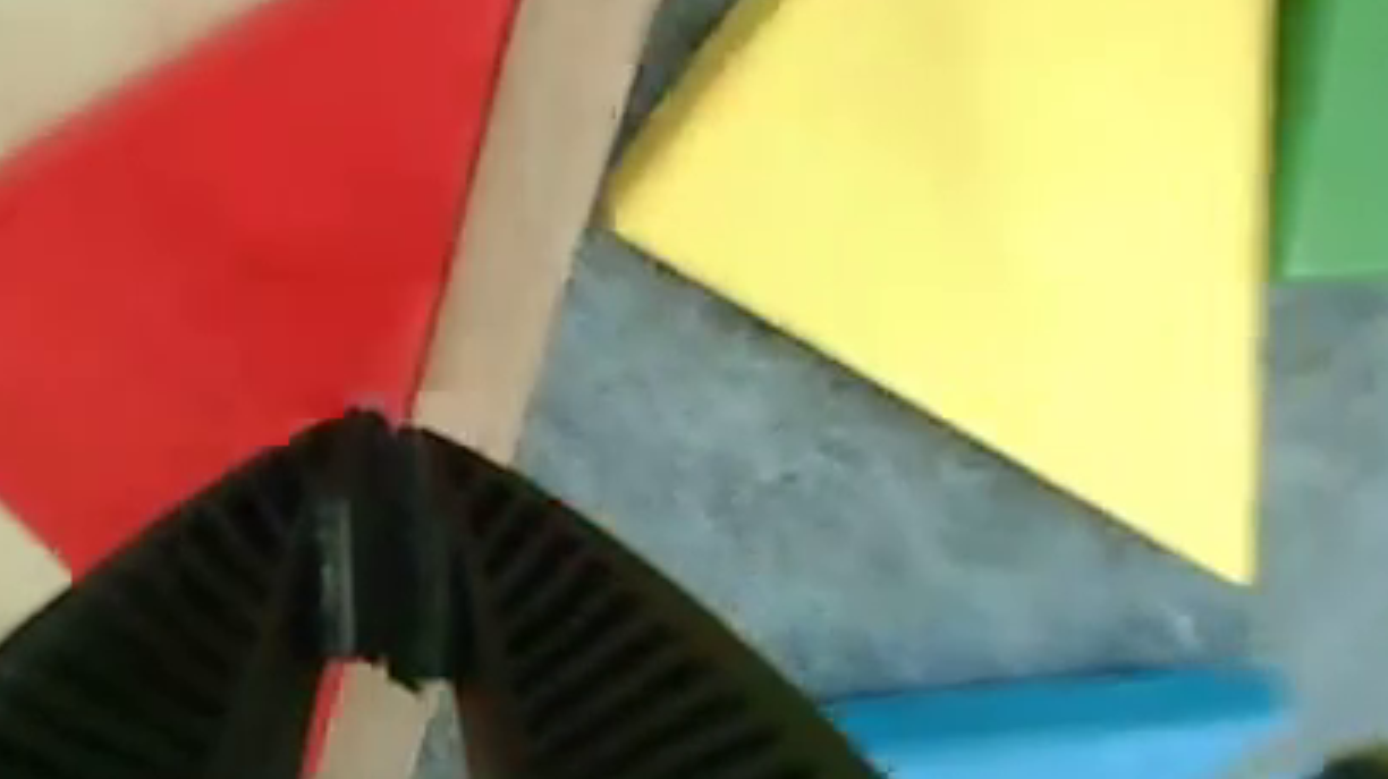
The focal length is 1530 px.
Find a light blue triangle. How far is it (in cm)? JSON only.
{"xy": [1029, 770], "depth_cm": 14.8}
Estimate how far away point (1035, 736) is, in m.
0.15
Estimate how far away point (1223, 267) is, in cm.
11.8
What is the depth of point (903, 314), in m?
0.12
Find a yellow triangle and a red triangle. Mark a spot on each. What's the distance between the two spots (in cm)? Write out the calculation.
Yellow triangle: pixel (1029, 42), depth ~ 10.9 cm
Red triangle: pixel (212, 243), depth ~ 12.0 cm
Difference across the image ~ 6.2 cm
Depth difference = 12.0 - 10.9 = 1.1 cm
Straight-line distance = sqrt(difference across the image**2 + depth difference**2) = sqrt(6.2**2 + 1.1**2) = 6.3 cm
